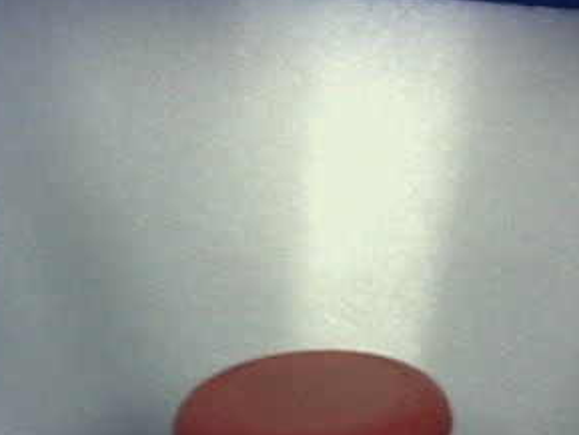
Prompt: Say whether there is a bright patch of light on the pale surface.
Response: Yes, there is a bright patch of light on the pale surface.

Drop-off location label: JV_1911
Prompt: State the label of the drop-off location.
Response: JV_1911

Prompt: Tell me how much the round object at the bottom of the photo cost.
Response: Can't tell from the photo.

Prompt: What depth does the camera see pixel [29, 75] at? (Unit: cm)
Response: 15.4

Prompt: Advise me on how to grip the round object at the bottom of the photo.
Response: Grip it gently by its sides.

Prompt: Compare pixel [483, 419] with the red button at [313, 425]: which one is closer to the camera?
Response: red button at [313, 425]

